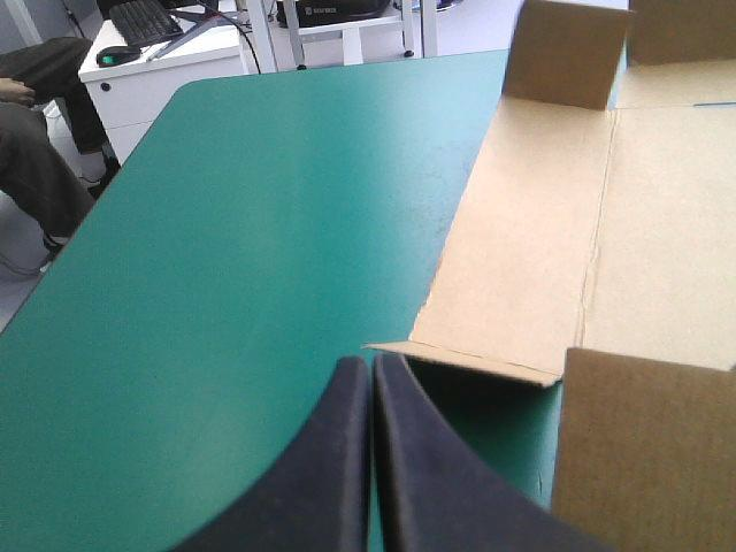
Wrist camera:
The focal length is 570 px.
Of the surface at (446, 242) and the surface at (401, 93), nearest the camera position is the surface at (446, 242).
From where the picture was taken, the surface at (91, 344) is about thirty-seven centimetres away.
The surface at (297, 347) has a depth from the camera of thirty-four centimetres.
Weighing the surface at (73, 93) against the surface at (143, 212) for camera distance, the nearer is the surface at (143, 212).
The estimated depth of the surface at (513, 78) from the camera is forty-five centimetres.
